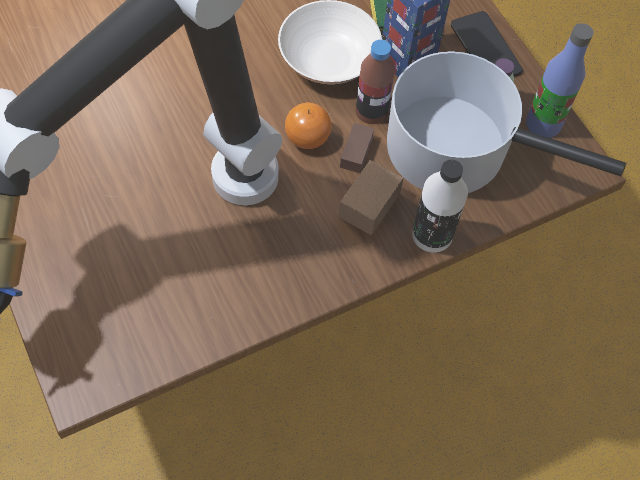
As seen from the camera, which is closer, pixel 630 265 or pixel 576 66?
pixel 576 66

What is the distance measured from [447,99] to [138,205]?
1.781ft

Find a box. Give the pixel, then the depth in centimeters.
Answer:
(370,197), 143.1 centimeters

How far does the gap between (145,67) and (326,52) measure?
31.0cm

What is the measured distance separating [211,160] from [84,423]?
0.46 meters

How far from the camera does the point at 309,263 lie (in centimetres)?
142.9

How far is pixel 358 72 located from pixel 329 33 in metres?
0.10

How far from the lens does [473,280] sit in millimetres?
2232

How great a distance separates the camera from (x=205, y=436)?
203.2 centimetres

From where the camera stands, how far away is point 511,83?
4.793 ft

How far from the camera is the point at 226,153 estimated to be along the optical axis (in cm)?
137.3

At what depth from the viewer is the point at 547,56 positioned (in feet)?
8.40

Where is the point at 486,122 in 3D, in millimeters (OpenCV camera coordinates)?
(277, -195, 1559)

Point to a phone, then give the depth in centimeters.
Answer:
(483, 39), 163.7 centimeters

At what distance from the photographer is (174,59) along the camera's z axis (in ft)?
5.25

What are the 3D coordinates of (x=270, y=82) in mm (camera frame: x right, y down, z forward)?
(-84, -266, 1586)

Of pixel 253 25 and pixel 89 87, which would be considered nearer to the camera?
pixel 89 87

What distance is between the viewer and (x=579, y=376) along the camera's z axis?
2.13 meters

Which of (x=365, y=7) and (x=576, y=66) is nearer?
(x=576, y=66)
